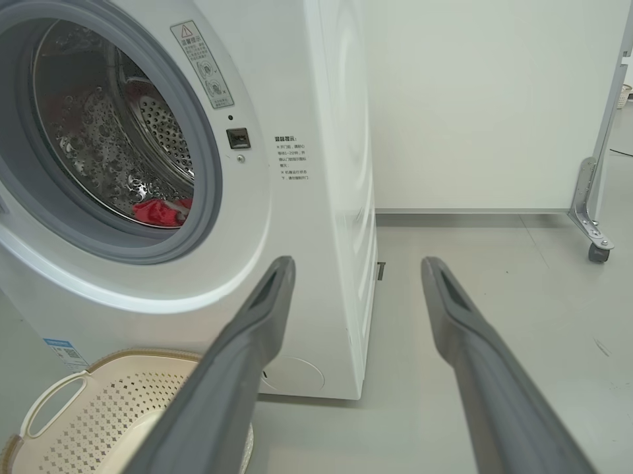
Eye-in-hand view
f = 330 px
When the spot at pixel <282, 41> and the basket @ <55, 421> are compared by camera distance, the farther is the basket @ <55, 421>.
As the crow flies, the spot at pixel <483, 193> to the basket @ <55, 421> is 101 centimetres.
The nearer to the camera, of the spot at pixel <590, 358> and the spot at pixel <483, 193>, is the spot at pixel <590, 358>.
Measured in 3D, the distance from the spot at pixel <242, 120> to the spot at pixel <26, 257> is 41 centimetres.
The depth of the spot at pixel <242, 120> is 33 centimetres.
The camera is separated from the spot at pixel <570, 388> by 47 centimetres.
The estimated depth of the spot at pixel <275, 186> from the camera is 34 centimetres.
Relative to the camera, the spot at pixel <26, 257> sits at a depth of 48 centimetres.
